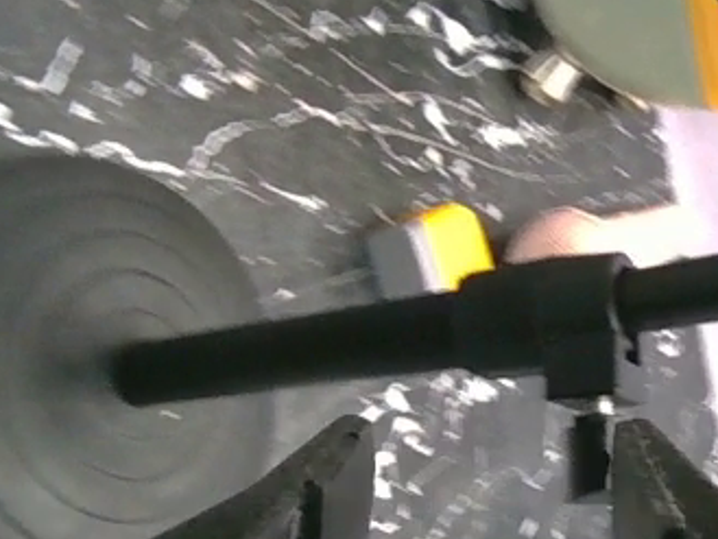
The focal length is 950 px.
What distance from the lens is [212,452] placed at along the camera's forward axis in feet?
0.920

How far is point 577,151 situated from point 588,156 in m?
0.013

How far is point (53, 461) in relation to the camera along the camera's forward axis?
243 mm

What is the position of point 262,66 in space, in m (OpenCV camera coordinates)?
(-0.030, -0.066, 0.326)

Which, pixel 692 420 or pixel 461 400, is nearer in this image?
pixel 461 400

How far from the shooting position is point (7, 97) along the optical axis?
9.91 inches

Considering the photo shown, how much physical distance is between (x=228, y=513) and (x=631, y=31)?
36.2cm

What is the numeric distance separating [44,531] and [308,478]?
0.473 ft

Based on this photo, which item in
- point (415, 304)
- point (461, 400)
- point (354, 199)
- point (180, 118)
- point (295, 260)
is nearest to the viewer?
point (415, 304)

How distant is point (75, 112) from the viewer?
26.6cm

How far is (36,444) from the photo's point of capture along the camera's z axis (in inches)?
9.46

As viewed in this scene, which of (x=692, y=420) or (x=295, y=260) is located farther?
(x=692, y=420)

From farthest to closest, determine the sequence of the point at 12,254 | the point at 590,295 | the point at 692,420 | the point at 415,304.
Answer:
the point at 692,420
the point at 12,254
the point at 415,304
the point at 590,295

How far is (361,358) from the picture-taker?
0.191 m

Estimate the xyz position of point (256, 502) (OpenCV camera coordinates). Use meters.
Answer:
(-0.011, 0.026, 0.107)

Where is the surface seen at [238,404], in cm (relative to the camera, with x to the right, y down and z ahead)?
(-3.4, 4.0, 29.0)

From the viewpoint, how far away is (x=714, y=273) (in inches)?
5.97

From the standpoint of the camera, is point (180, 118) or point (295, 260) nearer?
point (180, 118)

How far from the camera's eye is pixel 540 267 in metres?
0.167

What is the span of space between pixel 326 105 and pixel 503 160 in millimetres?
125

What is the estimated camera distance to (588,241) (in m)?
0.412

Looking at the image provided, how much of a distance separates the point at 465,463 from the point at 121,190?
18.6cm

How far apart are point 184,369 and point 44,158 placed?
0.225 ft
